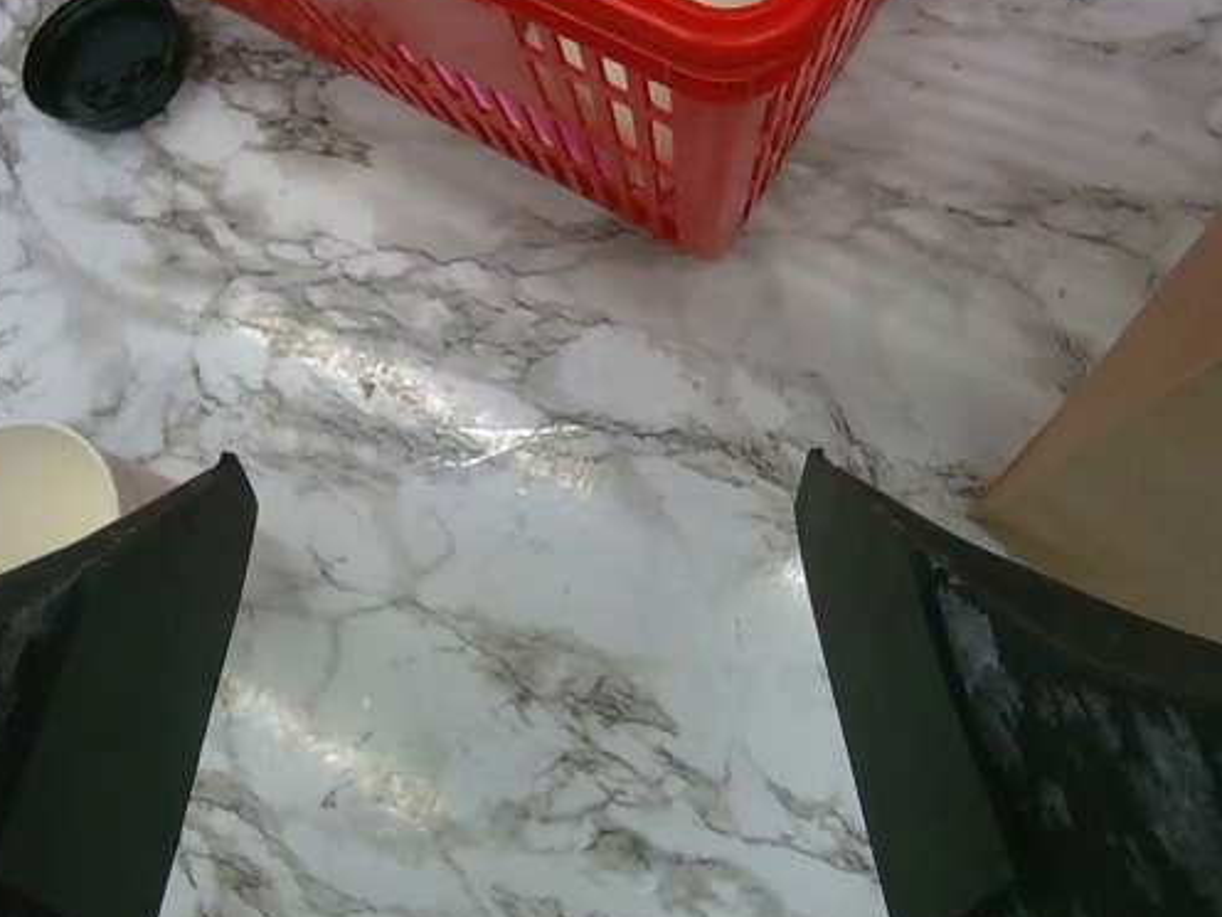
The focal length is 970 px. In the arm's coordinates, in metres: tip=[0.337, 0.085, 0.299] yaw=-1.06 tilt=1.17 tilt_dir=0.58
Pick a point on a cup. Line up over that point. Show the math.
Cup: pixel (25, 491)
Where the gripper would land: (645, 598)
Error right in the picture ~ -0.235 m
Error up in the picture ~ 0.039 m
Picture right, in the arm's axes = (cos(yaw), sin(yaw)) = (cos(-1.06), sin(-1.06)) = (0.489, -0.872)
Picture up, in the arm's axes = (-sin(yaw), cos(yaw)) = (0.872, 0.489)
Move = error right * picture right + error up * picture up = -0.235 * (0.489, -0.872) + 0.039 * (0.872, 0.489) = (-0.081, 0.224) m
New position = tip + move = (0.337, 0.085) + (-0.081, 0.224) = (0.256, 0.309) m
Distance to move = sqrt((-0.081)**2 + 0.224**2) = 0.238 m
Already lined up (within 0.02 m)? 0.238 >= 0.02, so no
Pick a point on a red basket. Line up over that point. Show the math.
Red basket: pixel (415, 23)
Where the gripper would land: (645, 598)
Error right in the picture ~ -0.066 m
Error up in the picture ~ 0.192 m
Picture right, in the arm's axes = (cos(yaw), sin(yaw)) = (cos(-1.06), sin(-1.06)) = (0.489, -0.872)
Picture up, in the arm's axes = (-sin(yaw), cos(yaw)) = (0.872, 0.489)
Move = error right * picture right + error up * picture up = -0.066 * (0.489, -0.872) + 0.192 * (0.872, 0.489) = (0.135, 0.151) m
New position = tip + move = (0.337, 0.085) + (0.135, 0.151) = (0.472, 0.236) m
Distance to move = sqrt(0.135**2 + 0.151**2) = 0.203 m
Already lined up (within 0.02 m)? 0.203 >= 0.02, so no
